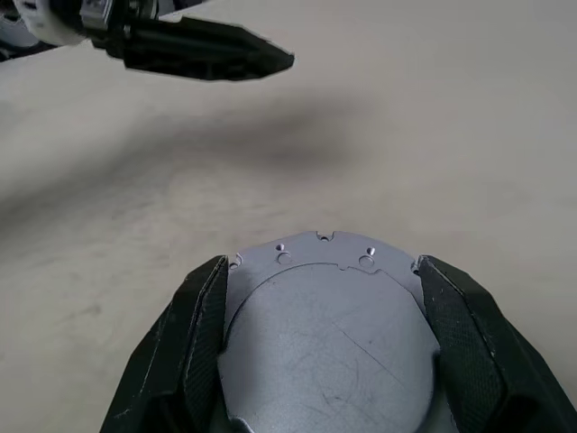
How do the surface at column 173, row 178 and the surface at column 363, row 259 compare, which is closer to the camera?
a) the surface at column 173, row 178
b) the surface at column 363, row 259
b)
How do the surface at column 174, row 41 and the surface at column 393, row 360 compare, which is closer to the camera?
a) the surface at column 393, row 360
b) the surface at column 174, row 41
a)
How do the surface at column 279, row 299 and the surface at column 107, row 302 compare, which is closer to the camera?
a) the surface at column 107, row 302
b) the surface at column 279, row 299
b)
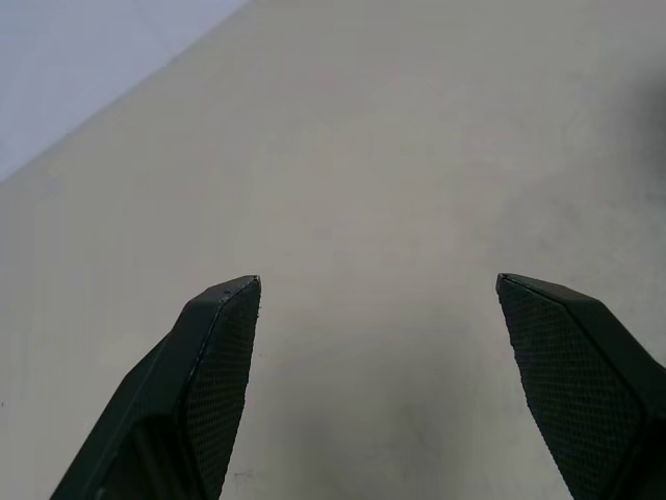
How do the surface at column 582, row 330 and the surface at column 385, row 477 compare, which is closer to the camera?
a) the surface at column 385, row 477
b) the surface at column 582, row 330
b)
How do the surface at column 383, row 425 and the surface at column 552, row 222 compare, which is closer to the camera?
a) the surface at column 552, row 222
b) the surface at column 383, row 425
b)
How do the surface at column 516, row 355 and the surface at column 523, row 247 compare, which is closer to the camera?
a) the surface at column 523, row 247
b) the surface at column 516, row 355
b)
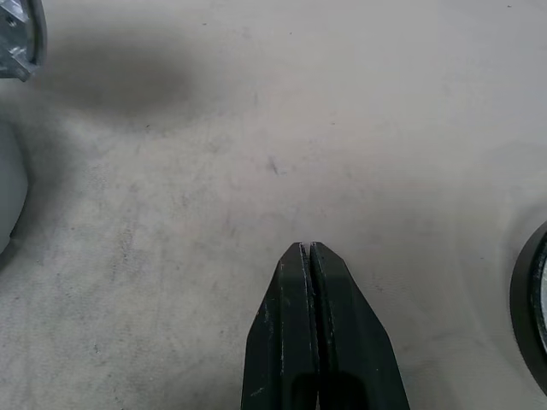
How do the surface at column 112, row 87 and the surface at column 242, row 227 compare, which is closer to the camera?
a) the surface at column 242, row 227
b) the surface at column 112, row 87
a)
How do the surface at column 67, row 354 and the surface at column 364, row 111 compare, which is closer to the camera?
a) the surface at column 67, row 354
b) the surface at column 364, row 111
a)
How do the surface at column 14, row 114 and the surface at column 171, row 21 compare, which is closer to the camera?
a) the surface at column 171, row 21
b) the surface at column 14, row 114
b)
